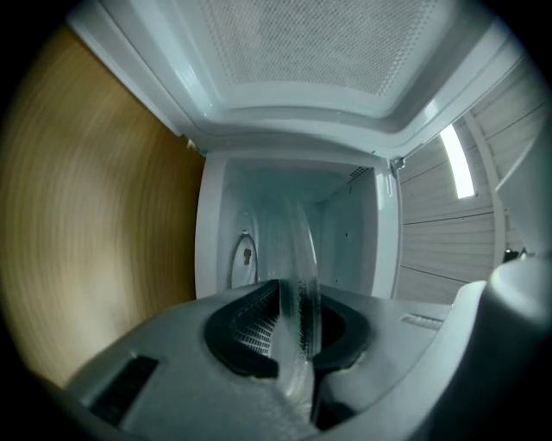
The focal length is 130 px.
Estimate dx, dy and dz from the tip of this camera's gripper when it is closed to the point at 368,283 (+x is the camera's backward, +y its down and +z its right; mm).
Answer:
(-13, 20, 97)

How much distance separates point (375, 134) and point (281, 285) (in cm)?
15.9

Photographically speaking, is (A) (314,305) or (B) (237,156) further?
(B) (237,156)

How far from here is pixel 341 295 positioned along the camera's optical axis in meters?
0.073

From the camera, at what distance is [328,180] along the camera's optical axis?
0.191 meters

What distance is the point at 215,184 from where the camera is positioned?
0.439ft

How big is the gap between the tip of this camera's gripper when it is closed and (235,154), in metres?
0.142

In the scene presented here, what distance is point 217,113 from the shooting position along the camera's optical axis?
87 mm

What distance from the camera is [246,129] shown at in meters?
0.107

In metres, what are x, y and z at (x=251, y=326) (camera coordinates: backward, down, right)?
(-0.069, 0.068, -0.017)

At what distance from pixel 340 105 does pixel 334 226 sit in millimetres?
229

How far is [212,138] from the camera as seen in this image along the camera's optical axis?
4.52 inches

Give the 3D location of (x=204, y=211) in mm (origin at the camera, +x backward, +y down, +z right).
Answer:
(-130, -9, -78)

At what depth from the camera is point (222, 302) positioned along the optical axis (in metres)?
0.068

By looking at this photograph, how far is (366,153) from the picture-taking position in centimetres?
11.5

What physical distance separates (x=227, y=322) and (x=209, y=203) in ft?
0.379

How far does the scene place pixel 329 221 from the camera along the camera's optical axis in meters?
0.300

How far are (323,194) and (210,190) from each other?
0.216 m

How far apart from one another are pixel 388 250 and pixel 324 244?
20.7 centimetres

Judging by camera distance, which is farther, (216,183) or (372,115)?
(216,183)

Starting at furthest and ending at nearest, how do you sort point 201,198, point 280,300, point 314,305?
point 201,198, point 280,300, point 314,305

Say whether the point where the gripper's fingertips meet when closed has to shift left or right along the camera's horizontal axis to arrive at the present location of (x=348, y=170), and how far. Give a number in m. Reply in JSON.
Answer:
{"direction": "right", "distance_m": 0.081}

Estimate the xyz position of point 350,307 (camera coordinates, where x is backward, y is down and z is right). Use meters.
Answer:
(-0.059, 0.050, 0.041)

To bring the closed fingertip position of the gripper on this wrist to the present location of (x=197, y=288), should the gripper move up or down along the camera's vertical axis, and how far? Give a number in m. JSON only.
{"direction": "down", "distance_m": 0.024}

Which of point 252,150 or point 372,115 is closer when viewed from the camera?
point 372,115

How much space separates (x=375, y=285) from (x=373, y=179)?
12.0cm

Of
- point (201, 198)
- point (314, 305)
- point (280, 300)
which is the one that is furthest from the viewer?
point (201, 198)
